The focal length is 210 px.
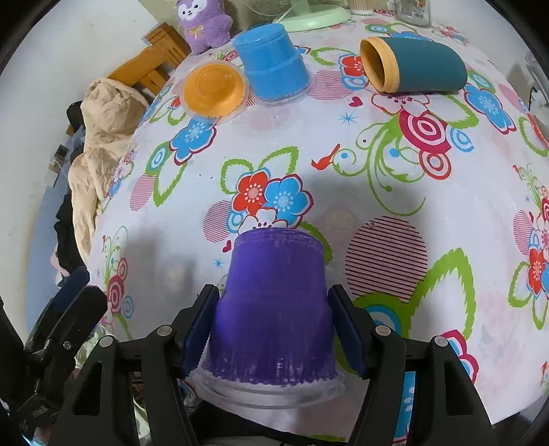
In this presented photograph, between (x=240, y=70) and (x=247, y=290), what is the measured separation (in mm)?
223

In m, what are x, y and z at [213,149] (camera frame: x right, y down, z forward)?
(-0.064, -0.093, 0.211)

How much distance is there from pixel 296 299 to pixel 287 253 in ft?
0.07

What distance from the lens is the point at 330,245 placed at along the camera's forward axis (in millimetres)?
140

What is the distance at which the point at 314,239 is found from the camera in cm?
10.7

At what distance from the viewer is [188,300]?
16.9cm

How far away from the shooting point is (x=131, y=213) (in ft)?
0.79

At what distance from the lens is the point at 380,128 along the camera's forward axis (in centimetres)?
14.8

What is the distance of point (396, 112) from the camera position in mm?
146

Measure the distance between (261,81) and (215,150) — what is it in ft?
0.29

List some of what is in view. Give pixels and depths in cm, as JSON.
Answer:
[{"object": "purple cup", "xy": [274, 302], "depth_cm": 8.4}, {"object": "flowered table", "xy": [394, 172], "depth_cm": 13.5}, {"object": "floral tablecloth", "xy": [394, 192], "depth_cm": 13.2}]

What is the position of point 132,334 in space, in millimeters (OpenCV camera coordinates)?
(-164, 116, 186)

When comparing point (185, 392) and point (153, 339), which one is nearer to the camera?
point (153, 339)

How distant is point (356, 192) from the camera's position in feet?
0.47

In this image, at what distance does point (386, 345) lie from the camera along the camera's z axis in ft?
0.21

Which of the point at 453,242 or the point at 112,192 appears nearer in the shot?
the point at 453,242

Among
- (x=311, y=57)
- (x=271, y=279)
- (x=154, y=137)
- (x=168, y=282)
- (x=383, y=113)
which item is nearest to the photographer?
(x=271, y=279)

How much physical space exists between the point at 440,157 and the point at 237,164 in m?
0.18
